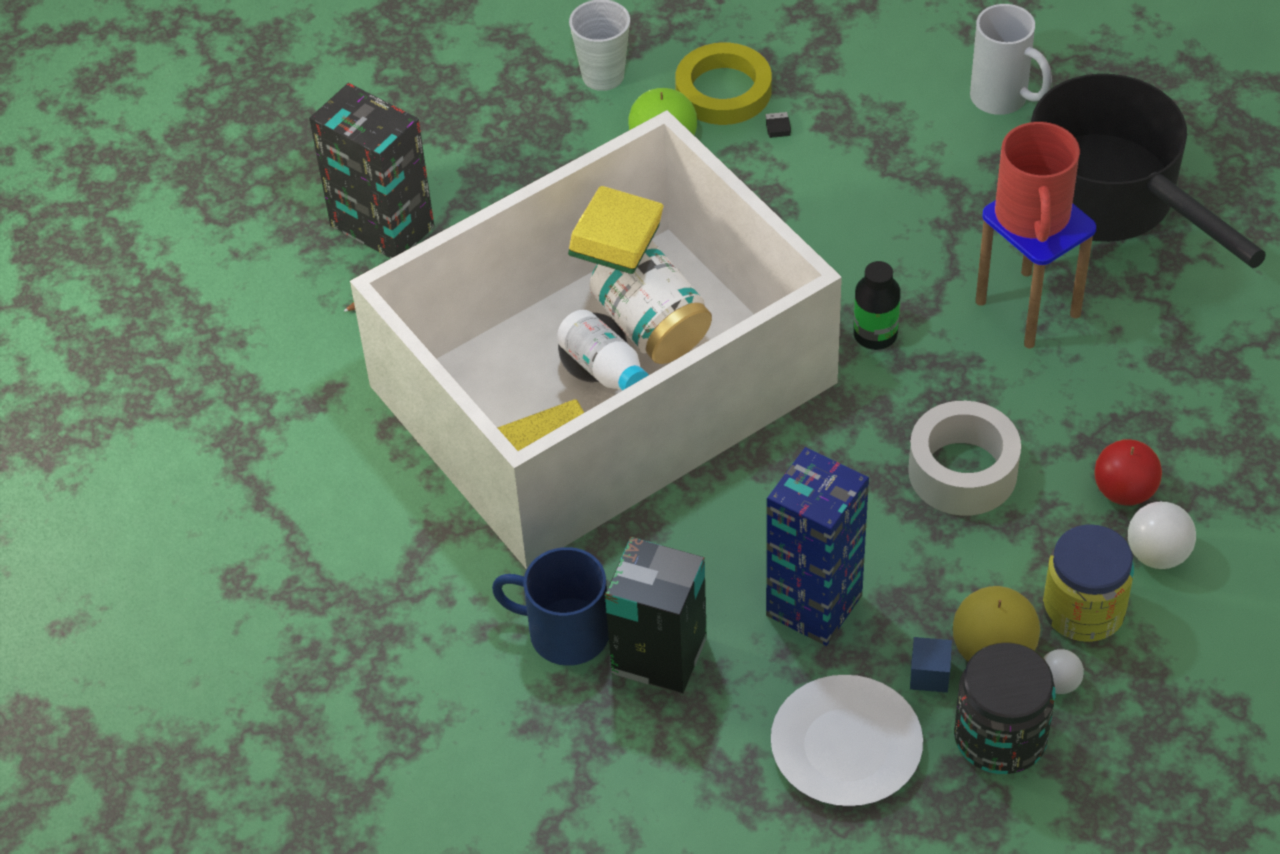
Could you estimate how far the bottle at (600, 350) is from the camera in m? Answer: approx. 2.58 m
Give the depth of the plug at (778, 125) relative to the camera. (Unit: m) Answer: approx. 2.93 m
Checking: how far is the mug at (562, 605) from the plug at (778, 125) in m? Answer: approx. 0.70 m
